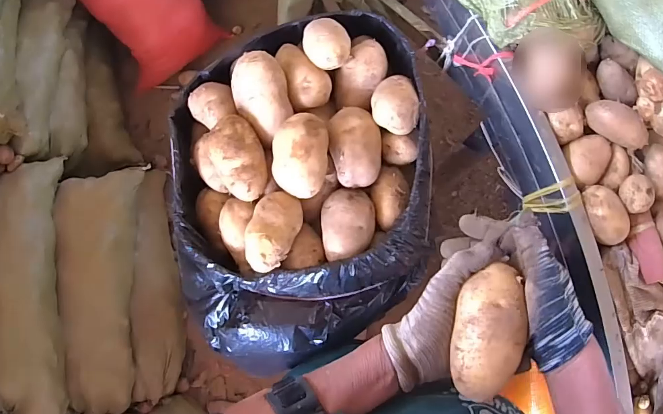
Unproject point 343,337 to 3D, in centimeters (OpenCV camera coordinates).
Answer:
(1.8, 18.8, 57.7)

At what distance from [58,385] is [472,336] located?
0.95 metres

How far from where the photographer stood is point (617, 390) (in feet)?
1.32

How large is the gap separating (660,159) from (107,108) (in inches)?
58.14

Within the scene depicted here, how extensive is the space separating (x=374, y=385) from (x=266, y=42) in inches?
20.46

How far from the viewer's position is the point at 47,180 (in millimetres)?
887

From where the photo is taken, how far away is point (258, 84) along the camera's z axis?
0.55 meters

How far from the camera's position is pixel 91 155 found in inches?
46.49

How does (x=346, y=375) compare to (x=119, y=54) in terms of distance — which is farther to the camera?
(x=119, y=54)

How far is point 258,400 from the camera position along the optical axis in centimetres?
31.3

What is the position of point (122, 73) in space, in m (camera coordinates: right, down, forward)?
(-0.764, -0.513, 1.336)

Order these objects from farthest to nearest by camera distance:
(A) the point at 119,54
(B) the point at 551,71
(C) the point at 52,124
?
(A) the point at 119,54
(C) the point at 52,124
(B) the point at 551,71

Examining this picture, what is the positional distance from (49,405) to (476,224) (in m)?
0.99

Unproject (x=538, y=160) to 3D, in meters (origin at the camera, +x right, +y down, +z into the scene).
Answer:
(0.263, -0.064, 0.479)

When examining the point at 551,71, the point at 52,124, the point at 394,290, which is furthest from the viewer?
the point at 52,124

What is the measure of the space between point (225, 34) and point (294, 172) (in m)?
1.07

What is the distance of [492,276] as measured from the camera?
32.2cm

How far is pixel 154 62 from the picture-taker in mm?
1224

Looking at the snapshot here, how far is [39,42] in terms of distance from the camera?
0.93 metres

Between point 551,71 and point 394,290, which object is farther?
point 394,290

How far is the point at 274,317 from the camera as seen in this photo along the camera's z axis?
560 millimetres

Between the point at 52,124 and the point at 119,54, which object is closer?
the point at 52,124

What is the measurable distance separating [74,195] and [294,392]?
3.050 feet
